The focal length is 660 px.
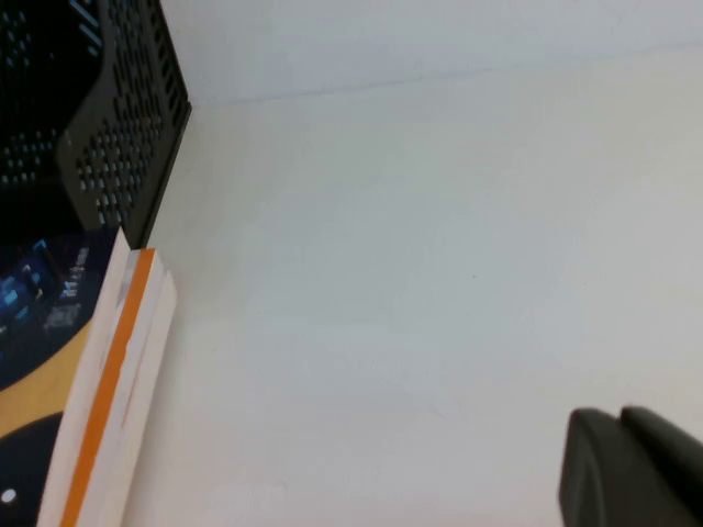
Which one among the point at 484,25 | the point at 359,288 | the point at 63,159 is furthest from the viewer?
the point at 484,25

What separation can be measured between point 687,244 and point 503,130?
16.6 centimetres

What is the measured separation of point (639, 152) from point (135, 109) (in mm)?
342

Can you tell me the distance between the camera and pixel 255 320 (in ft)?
1.223

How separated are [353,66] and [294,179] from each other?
152mm

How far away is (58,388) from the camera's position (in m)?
0.268

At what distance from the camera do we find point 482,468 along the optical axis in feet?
0.949

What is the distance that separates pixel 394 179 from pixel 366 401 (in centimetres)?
19.4

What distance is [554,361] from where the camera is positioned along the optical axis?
0.329m

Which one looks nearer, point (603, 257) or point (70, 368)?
point (70, 368)

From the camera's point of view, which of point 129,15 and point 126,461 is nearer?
point 126,461

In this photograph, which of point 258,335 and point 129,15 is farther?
point 129,15

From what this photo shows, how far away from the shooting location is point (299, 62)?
57.0cm

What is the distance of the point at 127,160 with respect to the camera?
42.4 cm

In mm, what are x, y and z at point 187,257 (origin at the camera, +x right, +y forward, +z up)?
(-103, 423, 13)

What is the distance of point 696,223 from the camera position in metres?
0.396

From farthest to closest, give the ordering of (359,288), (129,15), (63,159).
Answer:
(129,15), (359,288), (63,159)

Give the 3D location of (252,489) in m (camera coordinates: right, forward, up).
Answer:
(-0.042, 0.293, -0.092)

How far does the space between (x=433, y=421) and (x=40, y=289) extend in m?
0.195

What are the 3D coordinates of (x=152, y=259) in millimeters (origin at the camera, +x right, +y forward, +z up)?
(-103, 350, 10)

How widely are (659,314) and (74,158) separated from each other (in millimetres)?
312

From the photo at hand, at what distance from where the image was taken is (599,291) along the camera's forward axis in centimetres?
36.2

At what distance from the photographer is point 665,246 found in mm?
384
